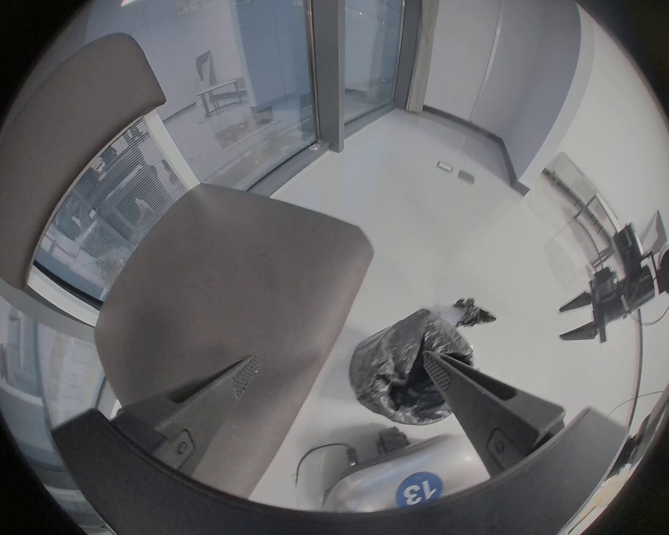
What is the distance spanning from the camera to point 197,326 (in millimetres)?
151

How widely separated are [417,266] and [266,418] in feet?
2.286

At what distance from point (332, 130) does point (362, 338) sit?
3.771 feet

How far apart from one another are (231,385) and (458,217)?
3.490 ft

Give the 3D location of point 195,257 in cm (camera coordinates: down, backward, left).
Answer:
(-1.3, -19.1, 17.3)

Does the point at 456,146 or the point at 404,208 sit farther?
the point at 456,146

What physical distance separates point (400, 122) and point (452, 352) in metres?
2.026

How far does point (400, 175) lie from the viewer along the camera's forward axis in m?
0.963

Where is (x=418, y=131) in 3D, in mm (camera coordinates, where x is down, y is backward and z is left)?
(-1266, -1327, -785)

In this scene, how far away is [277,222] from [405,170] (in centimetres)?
107.7

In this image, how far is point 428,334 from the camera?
344 millimetres

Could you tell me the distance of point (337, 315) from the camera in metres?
0.166

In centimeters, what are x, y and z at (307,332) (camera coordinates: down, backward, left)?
(5.7, -15.4, 2.4)

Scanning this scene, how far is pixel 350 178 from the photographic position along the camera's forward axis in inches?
37.22

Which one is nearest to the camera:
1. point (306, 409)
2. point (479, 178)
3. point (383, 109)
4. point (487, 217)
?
point (306, 409)

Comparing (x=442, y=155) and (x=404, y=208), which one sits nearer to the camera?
(x=404, y=208)

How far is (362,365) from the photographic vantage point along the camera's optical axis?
0.342 metres

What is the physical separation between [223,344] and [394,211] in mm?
857

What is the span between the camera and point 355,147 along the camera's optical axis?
1.125m

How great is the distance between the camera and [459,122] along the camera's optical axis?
5.100 feet

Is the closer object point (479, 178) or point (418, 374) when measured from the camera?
point (418, 374)

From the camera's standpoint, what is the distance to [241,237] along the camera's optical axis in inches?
8.04

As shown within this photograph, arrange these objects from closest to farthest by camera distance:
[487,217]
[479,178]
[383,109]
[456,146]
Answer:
1. [487,217]
2. [479,178]
3. [456,146]
4. [383,109]
